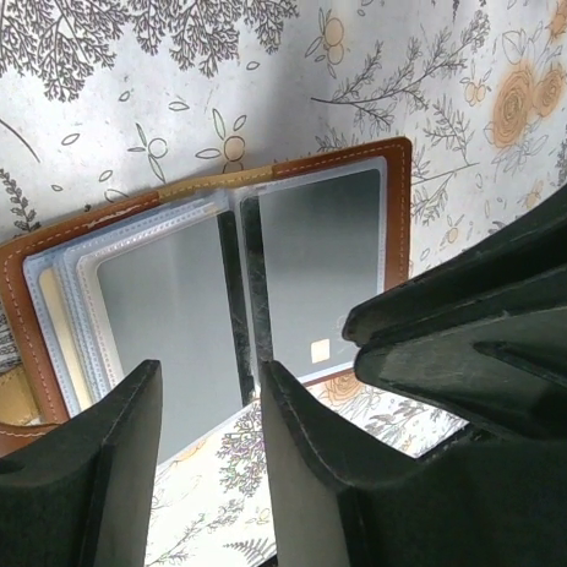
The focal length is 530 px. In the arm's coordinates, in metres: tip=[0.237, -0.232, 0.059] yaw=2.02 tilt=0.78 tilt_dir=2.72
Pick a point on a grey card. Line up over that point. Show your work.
Grey card: at (162, 281)
Going straight down, the gripper lands at: (147, 320)
Offset right in the image ≈ 0.007 m
Offset up in the image ≈ 0.012 m
Image right, in the arm's axes = (cos(yaw), sin(yaw)) = (cos(2.02), sin(2.02)) = (-0.434, 0.901)
Image up, in the arm's axes = (-sin(yaw), cos(yaw)) = (-0.901, -0.434)
Move = offset right × image right + offset up × image up = 0.007 × (-0.434, 0.901) + 0.012 × (-0.901, -0.434) = (-0.014, 0.001) m
Goal = tip + move = (0.237, -0.232) + (-0.014, 0.001) = (0.223, -0.231) m
Distance to move = √((-0.014)² + 0.001²) = 0.014 m
Lined up before the move (within 0.02 m)? 0.014 < 0.02, so yes
